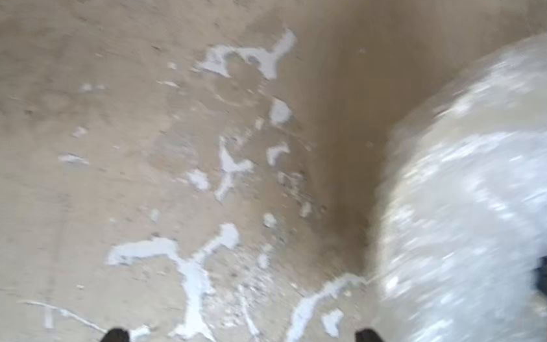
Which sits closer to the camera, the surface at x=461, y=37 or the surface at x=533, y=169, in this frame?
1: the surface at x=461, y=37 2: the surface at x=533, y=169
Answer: 2
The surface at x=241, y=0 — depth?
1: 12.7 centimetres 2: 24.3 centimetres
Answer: 2
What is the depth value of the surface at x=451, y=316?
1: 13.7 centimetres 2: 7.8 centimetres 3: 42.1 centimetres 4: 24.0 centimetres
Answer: 4
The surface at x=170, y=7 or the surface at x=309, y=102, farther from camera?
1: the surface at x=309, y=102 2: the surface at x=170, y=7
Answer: 1
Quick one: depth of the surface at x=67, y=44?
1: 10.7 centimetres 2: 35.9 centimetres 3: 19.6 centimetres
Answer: 3
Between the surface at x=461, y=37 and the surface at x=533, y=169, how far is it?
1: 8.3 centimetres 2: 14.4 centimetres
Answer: 2
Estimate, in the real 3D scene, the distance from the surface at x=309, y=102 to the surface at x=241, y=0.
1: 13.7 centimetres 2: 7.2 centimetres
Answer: 2
